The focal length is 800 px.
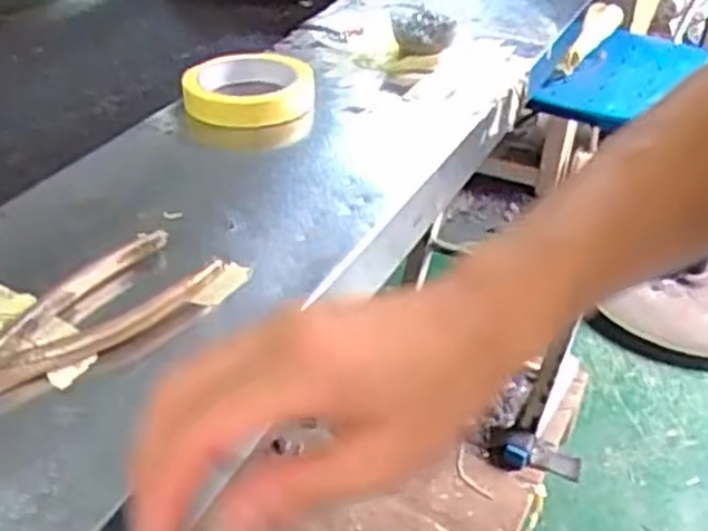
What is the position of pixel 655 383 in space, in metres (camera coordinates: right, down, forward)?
(0.538, 0.211, 1.473)

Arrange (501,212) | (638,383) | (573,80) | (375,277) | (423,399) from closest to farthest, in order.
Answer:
(423,399), (375,277), (573,80), (638,383), (501,212)

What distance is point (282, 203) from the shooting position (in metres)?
0.522

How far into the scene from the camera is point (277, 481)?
0.287 meters

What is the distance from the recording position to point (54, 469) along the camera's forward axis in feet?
1.123

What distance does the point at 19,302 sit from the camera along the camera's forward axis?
430 millimetres

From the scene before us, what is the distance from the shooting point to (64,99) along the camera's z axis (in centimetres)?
74.6

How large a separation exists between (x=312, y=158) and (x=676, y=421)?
1.069 meters

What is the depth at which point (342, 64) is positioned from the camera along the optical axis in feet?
2.435

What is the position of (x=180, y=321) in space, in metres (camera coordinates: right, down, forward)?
(-0.093, 0.030, 0.427)

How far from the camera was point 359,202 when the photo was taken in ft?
1.755

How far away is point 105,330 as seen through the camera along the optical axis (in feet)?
1.295

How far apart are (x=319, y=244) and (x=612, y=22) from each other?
718 mm

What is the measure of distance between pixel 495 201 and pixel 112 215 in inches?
60.82

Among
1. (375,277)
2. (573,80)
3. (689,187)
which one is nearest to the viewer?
(689,187)

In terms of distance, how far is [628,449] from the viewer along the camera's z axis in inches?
52.66

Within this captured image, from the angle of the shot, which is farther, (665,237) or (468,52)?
(468,52)

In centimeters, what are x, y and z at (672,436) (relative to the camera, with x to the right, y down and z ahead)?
(53.3, 28.7, 137.7)

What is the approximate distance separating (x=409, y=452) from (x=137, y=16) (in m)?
0.753

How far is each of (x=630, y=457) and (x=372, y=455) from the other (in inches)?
44.86

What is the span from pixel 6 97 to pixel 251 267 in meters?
0.436

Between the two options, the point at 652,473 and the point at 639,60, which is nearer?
the point at 639,60

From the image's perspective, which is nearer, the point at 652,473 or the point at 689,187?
the point at 689,187
